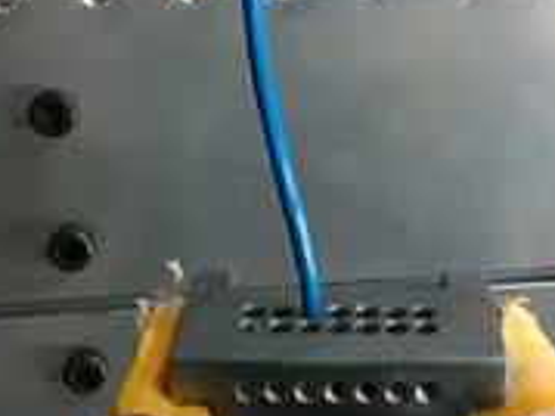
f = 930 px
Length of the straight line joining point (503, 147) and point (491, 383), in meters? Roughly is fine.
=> ~0.11 meters
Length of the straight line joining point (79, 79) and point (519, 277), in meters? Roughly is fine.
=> ~0.11 meters
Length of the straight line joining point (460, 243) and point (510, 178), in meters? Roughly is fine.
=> ~0.02 meters
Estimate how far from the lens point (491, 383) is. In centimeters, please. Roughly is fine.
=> ~11 centimeters
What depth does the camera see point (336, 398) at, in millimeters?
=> ~112 millimeters
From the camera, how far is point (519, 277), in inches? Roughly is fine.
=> ~8 inches
